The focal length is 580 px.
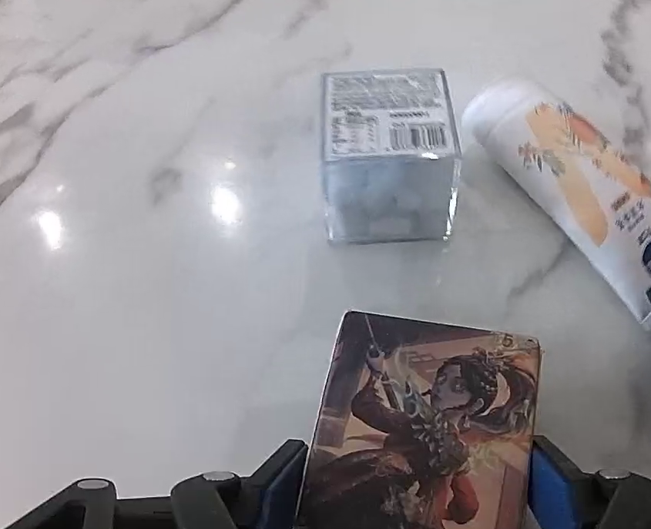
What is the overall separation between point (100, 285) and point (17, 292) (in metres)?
0.042

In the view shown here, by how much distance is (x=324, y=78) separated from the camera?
0.200 m

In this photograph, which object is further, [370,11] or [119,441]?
[370,11]

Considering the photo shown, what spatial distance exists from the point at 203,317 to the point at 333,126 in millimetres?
82

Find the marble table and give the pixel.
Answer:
(109,262)

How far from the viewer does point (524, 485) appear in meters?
0.125

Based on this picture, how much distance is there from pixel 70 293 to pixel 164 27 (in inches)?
6.89

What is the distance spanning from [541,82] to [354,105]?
12.3 cm

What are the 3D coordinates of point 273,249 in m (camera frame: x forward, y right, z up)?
(0.219, -0.020, 0.006)

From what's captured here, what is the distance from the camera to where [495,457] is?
0.426 feet

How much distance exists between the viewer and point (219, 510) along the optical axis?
9.0 cm

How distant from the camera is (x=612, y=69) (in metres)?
0.266

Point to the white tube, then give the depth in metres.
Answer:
(572, 185), 0.199 metres

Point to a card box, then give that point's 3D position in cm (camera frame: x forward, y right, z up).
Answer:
(418,455), at (13.3, 2.2, -4.6)

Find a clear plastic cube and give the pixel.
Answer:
(390, 162)

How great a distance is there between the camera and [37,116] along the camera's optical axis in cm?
28.0

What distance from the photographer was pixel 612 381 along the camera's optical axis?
0.585 ft

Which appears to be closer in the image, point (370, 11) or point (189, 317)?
point (189, 317)

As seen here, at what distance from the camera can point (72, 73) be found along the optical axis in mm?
297

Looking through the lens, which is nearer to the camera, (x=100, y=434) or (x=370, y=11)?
(x=100, y=434)

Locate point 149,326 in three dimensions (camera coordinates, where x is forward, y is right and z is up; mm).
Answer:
(206, -66, -22)
